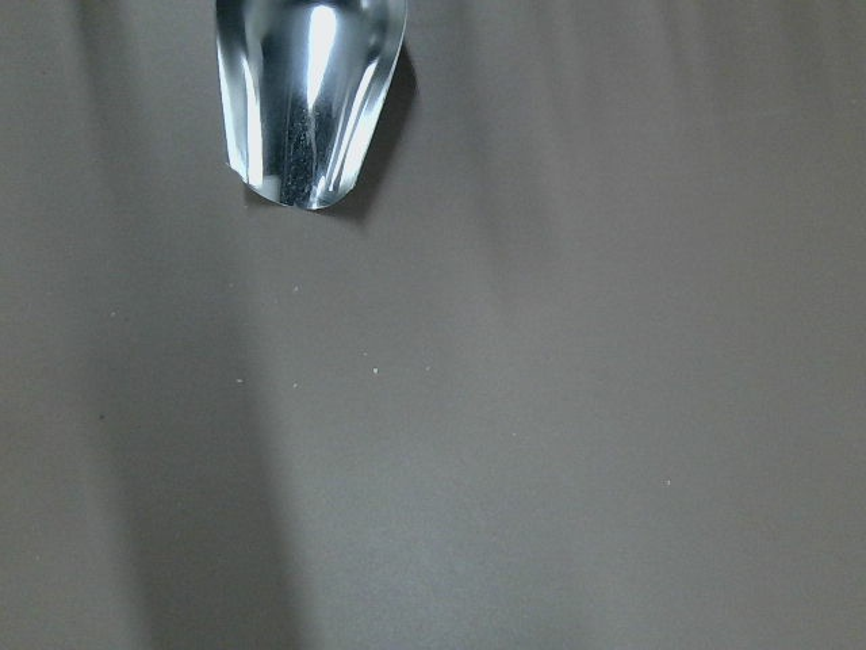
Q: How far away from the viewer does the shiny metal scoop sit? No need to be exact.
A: Looks like 34 cm.
